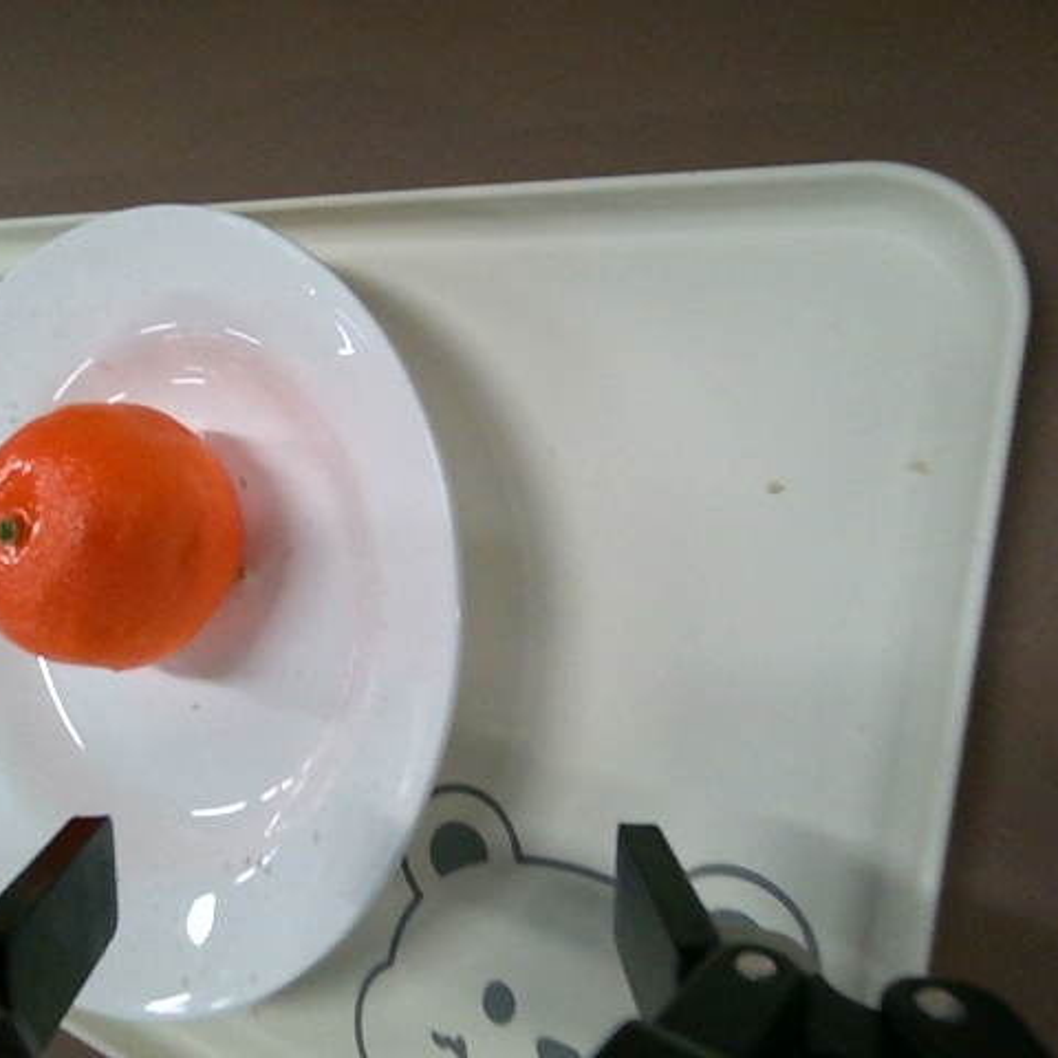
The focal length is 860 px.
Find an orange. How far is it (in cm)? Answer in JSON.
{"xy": [102, 519], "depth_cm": 20.9}
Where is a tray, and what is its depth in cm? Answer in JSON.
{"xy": [719, 395], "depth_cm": 19.8}
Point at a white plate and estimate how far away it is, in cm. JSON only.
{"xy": [258, 765], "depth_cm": 25.5}
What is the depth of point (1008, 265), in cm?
16.7
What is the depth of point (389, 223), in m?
0.245
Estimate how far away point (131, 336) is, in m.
0.268
